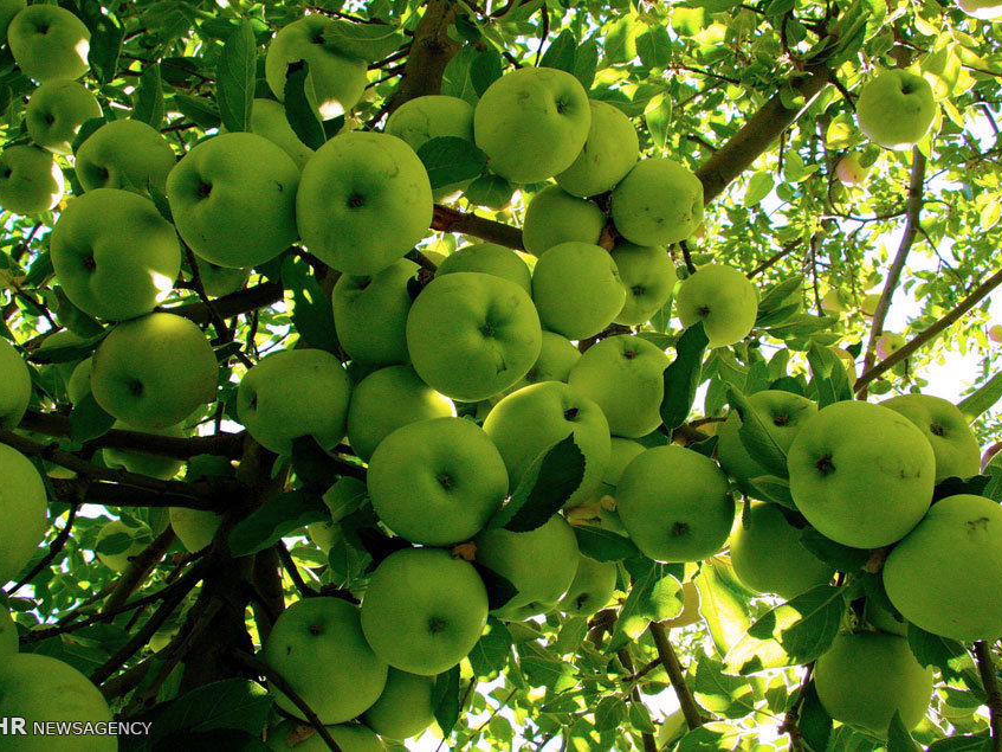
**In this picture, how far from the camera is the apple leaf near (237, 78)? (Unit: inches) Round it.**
21

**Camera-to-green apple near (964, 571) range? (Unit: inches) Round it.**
16

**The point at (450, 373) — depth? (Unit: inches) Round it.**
19

